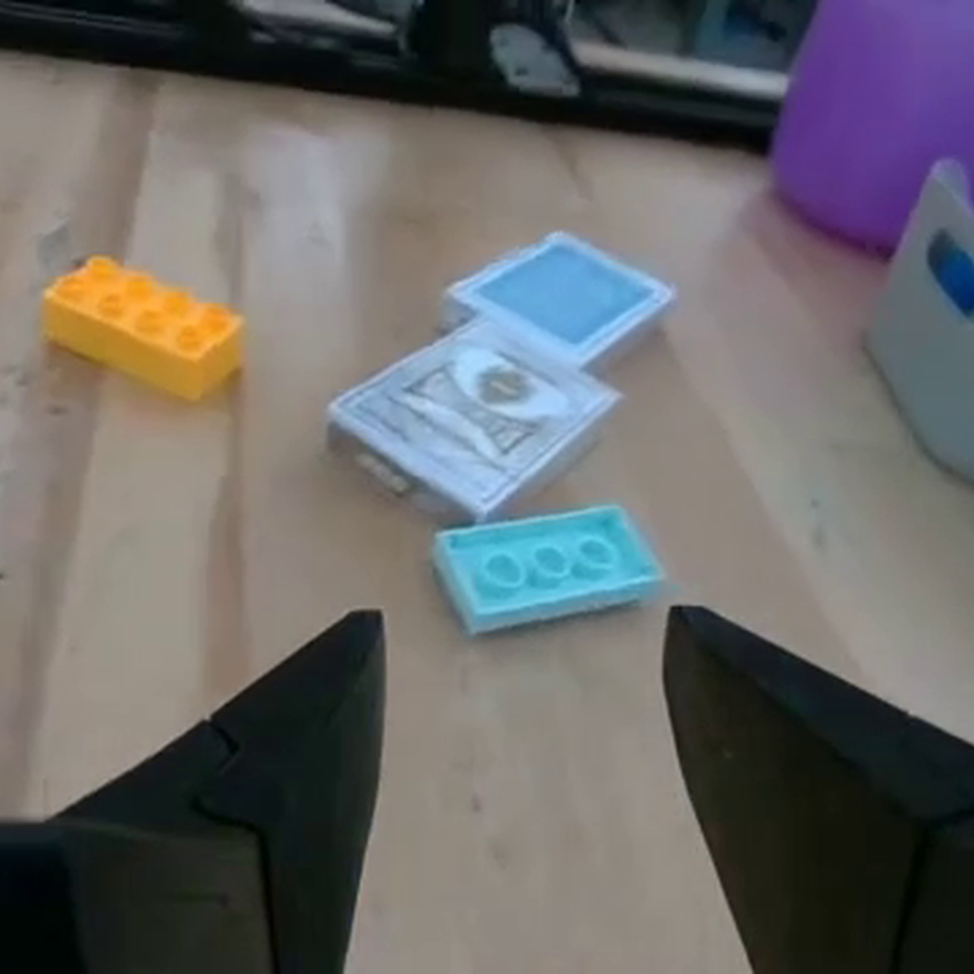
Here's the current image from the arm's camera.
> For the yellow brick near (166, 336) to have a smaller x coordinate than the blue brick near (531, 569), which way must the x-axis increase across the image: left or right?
right
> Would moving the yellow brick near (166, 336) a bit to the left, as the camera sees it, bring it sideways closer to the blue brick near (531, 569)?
no
